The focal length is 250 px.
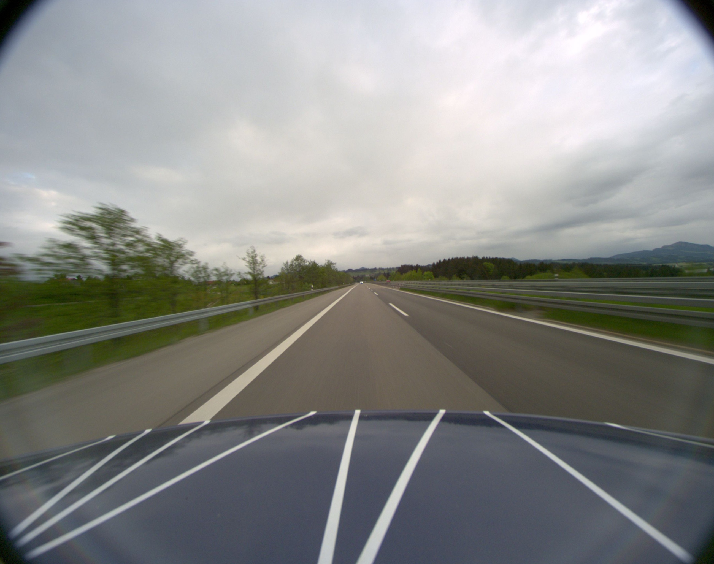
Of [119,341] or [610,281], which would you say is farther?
[610,281]

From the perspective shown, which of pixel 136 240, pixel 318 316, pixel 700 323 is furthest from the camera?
pixel 136 240

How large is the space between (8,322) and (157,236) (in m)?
10.4

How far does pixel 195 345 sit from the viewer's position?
725 cm

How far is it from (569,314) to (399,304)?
9957 millimetres

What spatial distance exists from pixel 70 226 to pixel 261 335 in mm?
12424

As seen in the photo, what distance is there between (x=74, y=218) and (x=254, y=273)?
714 inches

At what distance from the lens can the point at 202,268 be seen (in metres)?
28.8

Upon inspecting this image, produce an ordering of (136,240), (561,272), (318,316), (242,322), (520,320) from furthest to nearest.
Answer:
(561,272) → (136,240) → (318,316) → (242,322) → (520,320)

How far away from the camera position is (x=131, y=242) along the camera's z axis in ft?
50.0

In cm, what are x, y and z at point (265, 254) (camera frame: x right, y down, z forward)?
(-1126, -364, 3042)

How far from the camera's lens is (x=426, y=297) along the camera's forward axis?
23.1m

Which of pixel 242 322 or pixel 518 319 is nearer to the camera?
pixel 518 319

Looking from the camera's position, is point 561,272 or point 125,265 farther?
point 561,272

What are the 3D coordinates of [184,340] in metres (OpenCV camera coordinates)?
(-5.37, 1.73, 7.72)

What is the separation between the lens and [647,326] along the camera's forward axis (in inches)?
230

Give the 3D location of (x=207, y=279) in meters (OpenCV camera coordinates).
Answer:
(-17.49, -0.60, 29.03)

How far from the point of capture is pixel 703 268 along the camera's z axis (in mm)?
22750

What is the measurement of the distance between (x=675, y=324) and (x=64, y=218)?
917 inches

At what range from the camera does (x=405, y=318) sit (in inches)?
432

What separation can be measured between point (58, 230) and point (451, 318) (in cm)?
2038

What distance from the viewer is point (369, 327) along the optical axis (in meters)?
9.10

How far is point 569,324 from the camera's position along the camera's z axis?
7759 mm
